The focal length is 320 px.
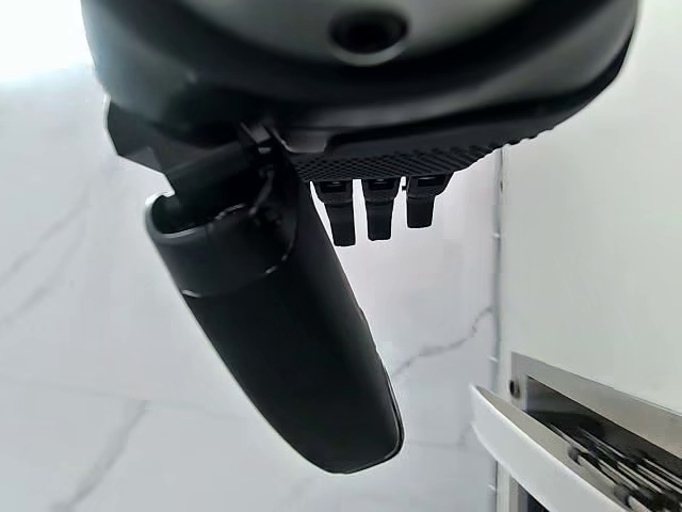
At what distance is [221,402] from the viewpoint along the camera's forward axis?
1.857 feet

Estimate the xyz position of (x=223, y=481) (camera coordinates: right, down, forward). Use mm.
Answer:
(-200, 366, 549)

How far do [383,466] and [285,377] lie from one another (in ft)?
1.871

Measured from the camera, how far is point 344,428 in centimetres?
7.4

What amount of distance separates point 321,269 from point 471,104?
1.49 inches

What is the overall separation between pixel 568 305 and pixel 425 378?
0.301m

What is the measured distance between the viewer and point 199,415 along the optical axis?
570mm

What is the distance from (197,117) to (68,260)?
2.709 feet

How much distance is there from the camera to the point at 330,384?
0.068 meters

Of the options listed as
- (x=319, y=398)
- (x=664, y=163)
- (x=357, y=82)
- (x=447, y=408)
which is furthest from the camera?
(x=447, y=408)

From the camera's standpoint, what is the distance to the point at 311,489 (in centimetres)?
54.9

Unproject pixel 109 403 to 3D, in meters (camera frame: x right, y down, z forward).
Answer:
(-0.441, 0.262, 0.615)

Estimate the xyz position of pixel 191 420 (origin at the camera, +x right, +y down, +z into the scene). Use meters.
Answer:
(-0.265, 0.274, 0.573)

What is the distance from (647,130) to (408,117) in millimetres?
239

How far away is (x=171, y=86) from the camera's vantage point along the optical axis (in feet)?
0.150

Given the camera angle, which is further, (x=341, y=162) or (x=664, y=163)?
(x=664, y=163)

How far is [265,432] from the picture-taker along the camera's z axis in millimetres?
550

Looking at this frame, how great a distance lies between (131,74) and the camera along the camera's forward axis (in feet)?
0.151

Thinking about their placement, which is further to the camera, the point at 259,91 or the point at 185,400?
the point at 185,400

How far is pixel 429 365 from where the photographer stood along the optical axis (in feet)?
1.772

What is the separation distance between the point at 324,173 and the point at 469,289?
518 millimetres

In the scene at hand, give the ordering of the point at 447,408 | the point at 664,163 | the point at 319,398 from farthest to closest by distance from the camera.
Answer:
the point at 447,408 → the point at 664,163 → the point at 319,398
